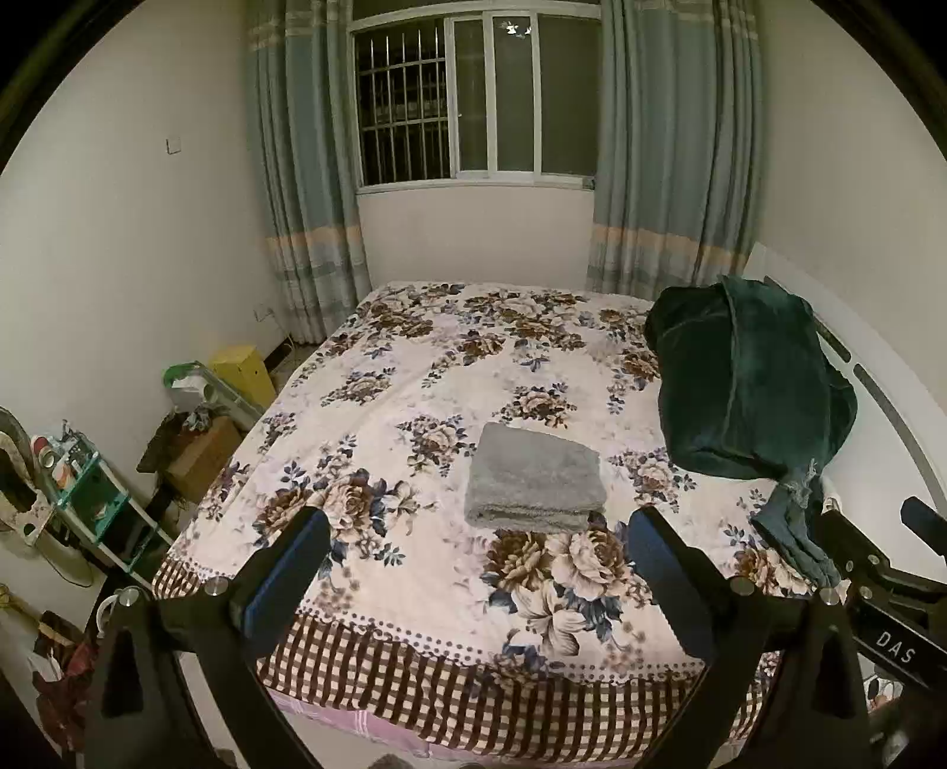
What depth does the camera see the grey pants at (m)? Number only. 0.73
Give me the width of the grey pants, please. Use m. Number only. 0.29
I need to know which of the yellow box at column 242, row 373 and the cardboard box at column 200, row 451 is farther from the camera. yellow box
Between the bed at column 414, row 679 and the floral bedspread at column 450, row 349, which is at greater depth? floral bedspread
